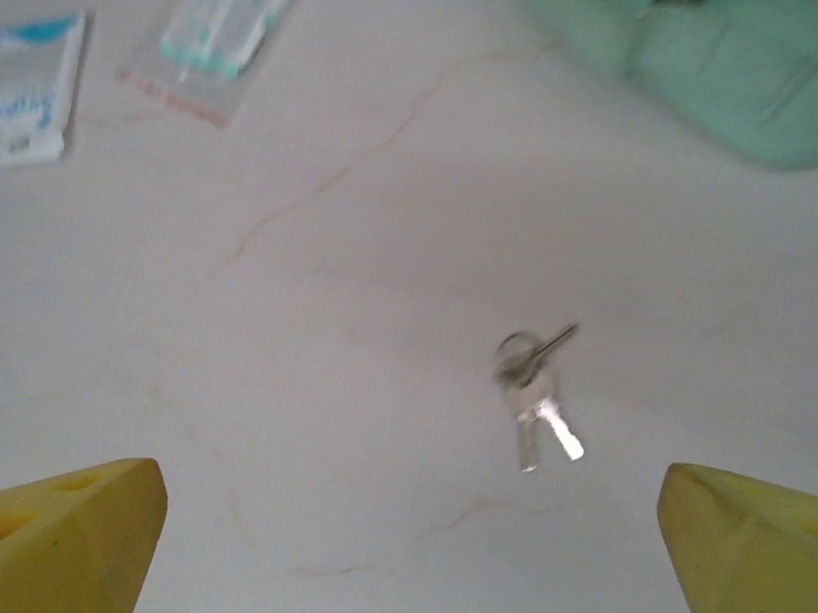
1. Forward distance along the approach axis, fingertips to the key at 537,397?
Roughly 0.098 m.
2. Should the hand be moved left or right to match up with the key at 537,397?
Right for the key at 537,397.
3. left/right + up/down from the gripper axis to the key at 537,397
Go 0.051 m to the right and 0.053 m down.
